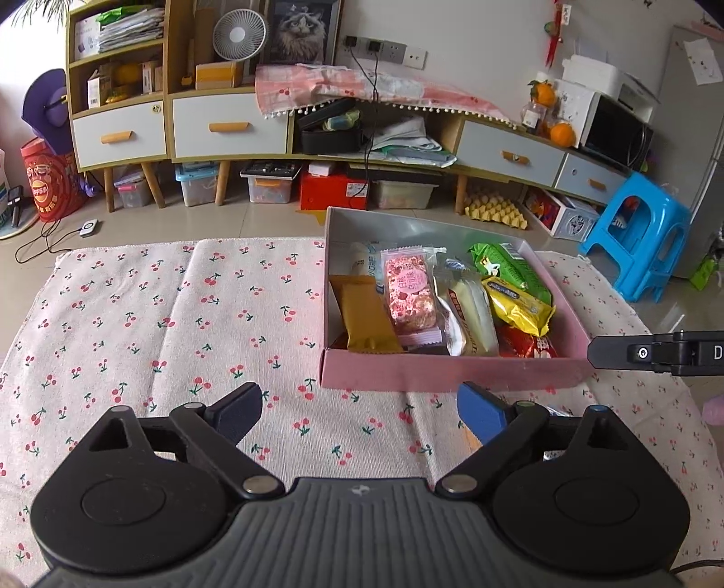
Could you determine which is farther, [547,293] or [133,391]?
[547,293]

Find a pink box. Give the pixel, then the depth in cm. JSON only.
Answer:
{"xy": [453, 373], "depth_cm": 24.0}

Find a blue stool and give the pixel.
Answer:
(643, 234)

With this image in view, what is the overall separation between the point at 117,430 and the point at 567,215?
1535 millimetres

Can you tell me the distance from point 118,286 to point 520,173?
49.94 inches

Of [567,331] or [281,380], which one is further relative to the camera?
[567,331]

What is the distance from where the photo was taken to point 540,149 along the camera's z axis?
101.7 centimetres

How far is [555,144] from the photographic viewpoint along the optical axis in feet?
3.300

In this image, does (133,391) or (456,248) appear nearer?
(133,391)

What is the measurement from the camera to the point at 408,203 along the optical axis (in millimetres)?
1171

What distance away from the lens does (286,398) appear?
0.762ft

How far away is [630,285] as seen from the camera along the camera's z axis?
100.9 centimetres

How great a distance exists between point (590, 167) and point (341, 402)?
1.444 metres

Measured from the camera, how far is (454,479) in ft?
0.201

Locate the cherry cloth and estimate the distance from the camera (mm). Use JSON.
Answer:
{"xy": [159, 325], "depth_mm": 259}

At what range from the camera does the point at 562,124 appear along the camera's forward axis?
97.9 centimetres

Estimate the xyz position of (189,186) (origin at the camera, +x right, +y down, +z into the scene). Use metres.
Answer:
(-0.572, -0.409, 0.985)

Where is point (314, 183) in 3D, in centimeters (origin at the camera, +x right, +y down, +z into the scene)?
(-14.3, -39.7, 102.8)

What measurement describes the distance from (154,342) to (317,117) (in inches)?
33.46

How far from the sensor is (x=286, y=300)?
305 millimetres
